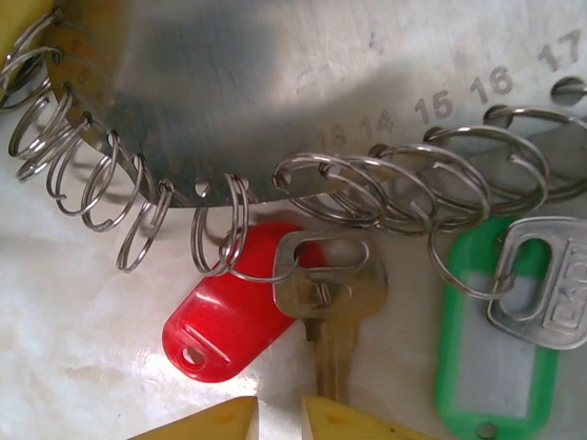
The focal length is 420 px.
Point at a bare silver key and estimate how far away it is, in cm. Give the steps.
Position in the image: (572, 307)
Edge pixels: (550, 217), (550, 347)
Size in the image = 347 - 217 = 130 px
True size ≈ 2.5 cm
Distance from the camera = focal length × true size / size in the image = 420 × 2.5 / 130 = 8.1 cm
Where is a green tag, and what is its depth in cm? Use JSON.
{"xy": [494, 383], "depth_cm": 8.0}
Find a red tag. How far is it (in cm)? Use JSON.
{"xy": [228, 320], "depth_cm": 9.6}
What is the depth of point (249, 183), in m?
0.094
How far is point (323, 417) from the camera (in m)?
0.077
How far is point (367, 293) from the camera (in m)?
0.089
